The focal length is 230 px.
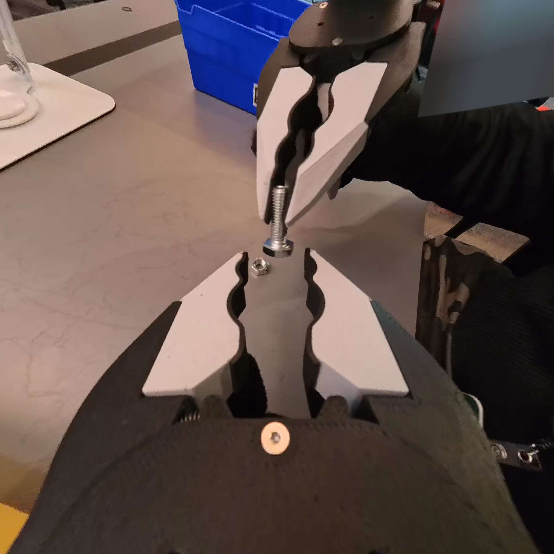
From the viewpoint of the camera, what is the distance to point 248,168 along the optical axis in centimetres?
32.3

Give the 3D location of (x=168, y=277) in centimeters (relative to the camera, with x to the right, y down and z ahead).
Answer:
(-10.4, 0.1, 22.5)

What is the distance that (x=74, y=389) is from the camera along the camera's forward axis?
0.555ft

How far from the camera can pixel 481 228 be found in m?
1.51

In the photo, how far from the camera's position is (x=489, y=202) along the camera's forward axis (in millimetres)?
264

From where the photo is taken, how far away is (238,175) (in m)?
0.31

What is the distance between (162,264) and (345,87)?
0.668 ft

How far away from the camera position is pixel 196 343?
0.248 ft

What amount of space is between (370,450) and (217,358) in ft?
0.15

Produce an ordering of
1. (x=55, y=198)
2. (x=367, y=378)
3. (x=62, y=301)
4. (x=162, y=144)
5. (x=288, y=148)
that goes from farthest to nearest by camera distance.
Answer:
(x=162, y=144), (x=55, y=198), (x=62, y=301), (x=288, y=148), (x=367, y=378)

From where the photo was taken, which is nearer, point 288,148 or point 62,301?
point 288,148

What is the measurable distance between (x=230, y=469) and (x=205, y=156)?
352mm

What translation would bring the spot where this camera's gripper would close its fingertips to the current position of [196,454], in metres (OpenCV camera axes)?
(-0.016, 0.051, -0.105)

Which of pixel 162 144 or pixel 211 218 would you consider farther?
pixel 162 144

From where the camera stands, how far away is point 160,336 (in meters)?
0.08

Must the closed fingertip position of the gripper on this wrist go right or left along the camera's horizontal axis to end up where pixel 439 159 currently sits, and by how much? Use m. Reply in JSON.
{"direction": "right", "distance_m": 0.167}

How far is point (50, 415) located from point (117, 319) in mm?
73

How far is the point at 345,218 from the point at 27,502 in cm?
36.2

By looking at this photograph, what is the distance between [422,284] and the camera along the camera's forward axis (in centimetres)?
28.7

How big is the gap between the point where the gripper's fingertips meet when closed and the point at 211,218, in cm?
14.8

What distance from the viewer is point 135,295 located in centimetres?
21.1

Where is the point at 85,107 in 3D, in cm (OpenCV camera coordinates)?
(-26.2, -23.3, 31.9)

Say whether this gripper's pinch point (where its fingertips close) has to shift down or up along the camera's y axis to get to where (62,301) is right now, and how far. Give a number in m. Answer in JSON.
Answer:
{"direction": "down", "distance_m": 0.037}

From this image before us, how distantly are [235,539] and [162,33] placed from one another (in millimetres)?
738

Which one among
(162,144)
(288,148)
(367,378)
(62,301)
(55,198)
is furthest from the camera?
(162,144)

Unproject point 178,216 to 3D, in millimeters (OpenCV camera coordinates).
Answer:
(-112, -68, 262)
